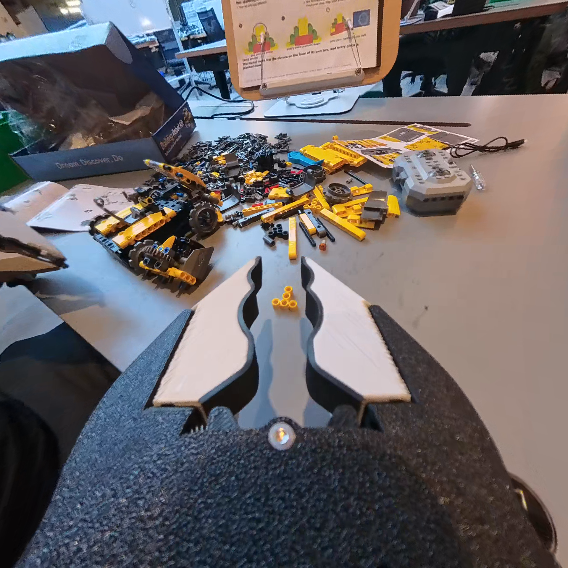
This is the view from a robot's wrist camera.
[request] From this vantage point, how far off is the surface at [209, 28] in inches? Return JSON.
[reply] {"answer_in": 140.3}
[request] Which sits closer to the camera, the surface at [266, 32] or the surface at [206, 233], in this frame? Return JSON.
[reply] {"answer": "surface at [206, 233]"}
[request] Relative to the camera, is the surface at [280, 546] farther off than the surface at [541, 187]? Return JSON.
[reply] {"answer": false}
[request] Tell me how far into the scene the surface at [381, 212] sits, measured from the camera. Give it in inches. Return JSON.
[reply] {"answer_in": 10.5}
